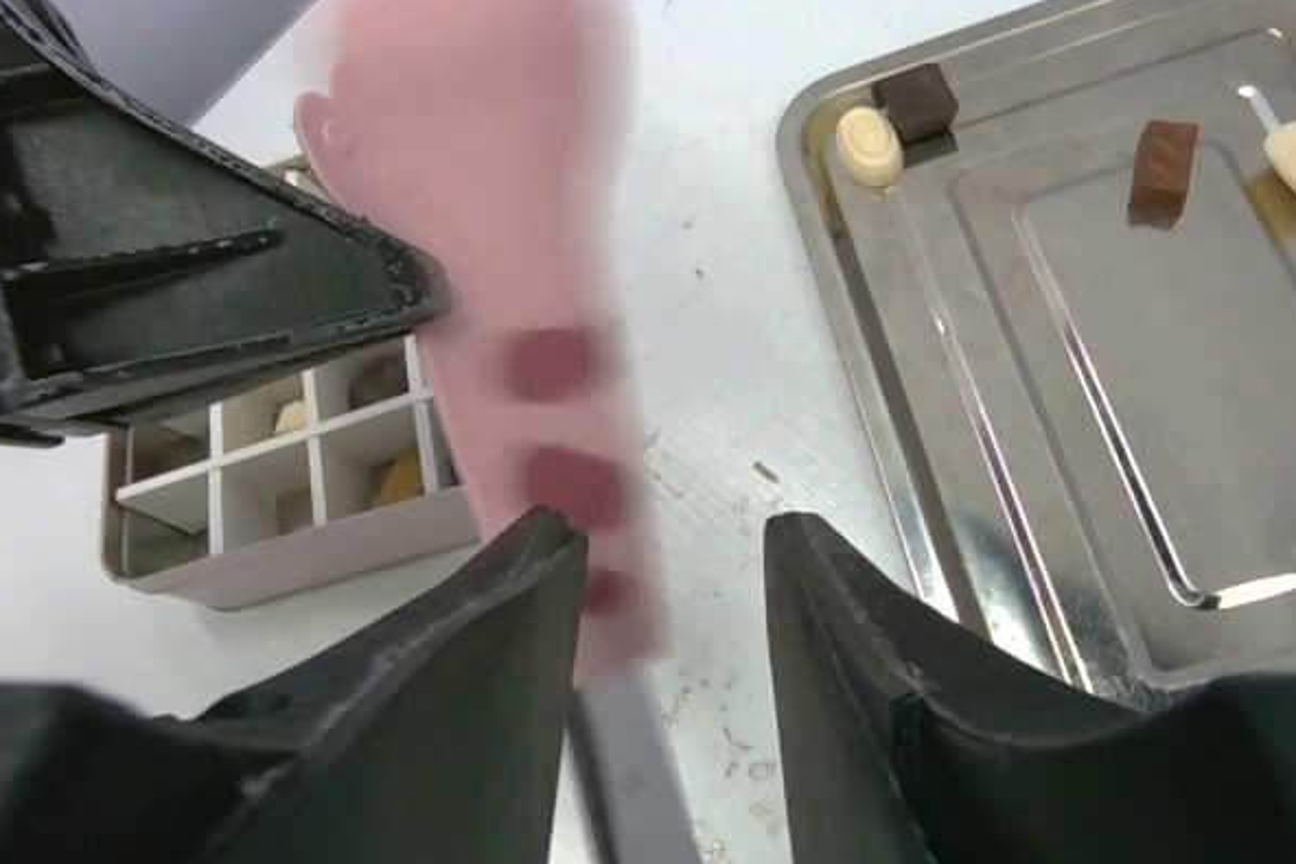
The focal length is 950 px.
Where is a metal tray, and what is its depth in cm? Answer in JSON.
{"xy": [1246, 440], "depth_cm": 34.0}
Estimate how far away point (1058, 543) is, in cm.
34.3
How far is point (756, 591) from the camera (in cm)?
36.3
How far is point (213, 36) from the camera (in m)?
0.574
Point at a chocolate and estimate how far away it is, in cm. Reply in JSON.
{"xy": [1170, 138], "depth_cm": 37.3}
